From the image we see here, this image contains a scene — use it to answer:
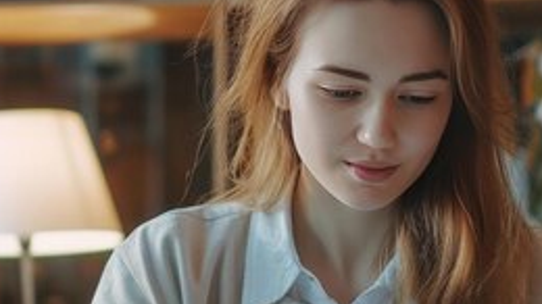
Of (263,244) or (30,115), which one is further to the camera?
(30,115)

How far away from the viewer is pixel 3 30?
343 cm

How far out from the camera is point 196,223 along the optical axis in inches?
65.2

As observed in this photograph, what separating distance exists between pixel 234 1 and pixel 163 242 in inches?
14.5

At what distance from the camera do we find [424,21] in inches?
62.5

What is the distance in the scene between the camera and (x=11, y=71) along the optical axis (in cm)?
358

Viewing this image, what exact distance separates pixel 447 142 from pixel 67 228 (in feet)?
4.61

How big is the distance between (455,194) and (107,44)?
1.96m

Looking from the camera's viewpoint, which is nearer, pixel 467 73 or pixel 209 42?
pixel 467 73

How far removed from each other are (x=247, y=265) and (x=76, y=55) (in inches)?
78.4

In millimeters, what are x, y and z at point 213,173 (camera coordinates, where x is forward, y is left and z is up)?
(3268, 113, -43)

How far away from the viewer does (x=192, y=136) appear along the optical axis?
138 inches

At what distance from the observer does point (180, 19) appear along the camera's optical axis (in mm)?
3322

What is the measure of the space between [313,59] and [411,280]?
0.79 ft

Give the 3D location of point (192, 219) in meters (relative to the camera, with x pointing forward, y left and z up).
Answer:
(1.65, 0.08, -0.07)

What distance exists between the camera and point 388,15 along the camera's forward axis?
158 centimetres

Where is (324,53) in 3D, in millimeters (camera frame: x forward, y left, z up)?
(1573, -51, 94)

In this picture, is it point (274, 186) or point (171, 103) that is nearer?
point (274, 186)

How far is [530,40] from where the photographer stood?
3303 mm

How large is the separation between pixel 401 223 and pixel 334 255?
3.0 inches

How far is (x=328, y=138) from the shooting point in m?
1.56
